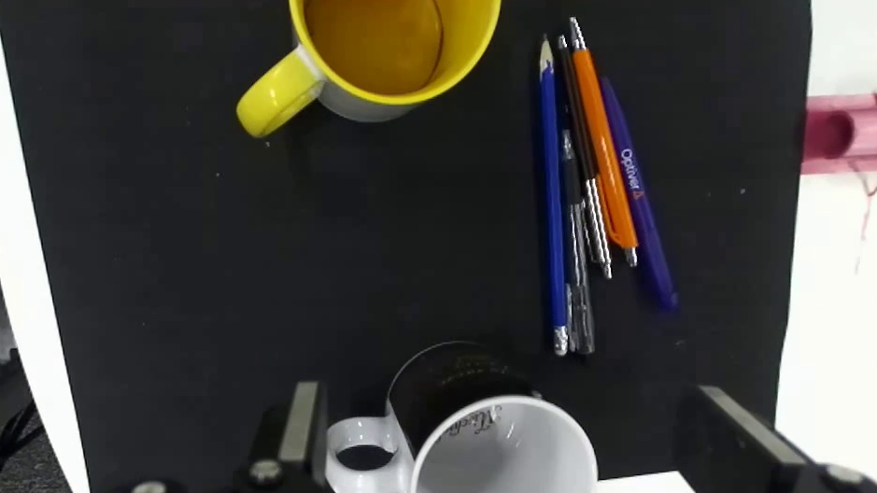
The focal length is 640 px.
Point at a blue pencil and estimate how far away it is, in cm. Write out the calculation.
Pixel: (545, 49)
Endpoints: (545, 36), (560, 354)
Size in pixels = sqrt((560 - 545)^2 + (354 - 36)^2) = 318 px
Physical size ≈ 17.8 cm
Distance = focal length * physical size / size in pixels = 640 * 17.8 / 318 = 35.8 cm
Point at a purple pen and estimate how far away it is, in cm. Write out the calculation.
Pixel: (632, 177)
Endpoints: (601, 79), (668, 310)
Size in pixels = sqrt((668 - 601)^2 + (310 - 79)^2) = 241 px
Physical size ≈ 14.0 cm
Distance = focal length * physical size / size in pixels = 640 * 14.0 / 241 = 37.2 cm
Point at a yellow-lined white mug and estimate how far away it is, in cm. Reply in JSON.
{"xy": [301, 82], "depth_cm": 25.9}
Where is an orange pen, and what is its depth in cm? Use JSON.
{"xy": [620, 229], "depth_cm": 36.5}
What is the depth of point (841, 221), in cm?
39.2
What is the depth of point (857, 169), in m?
0.38
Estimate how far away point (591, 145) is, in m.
0.35
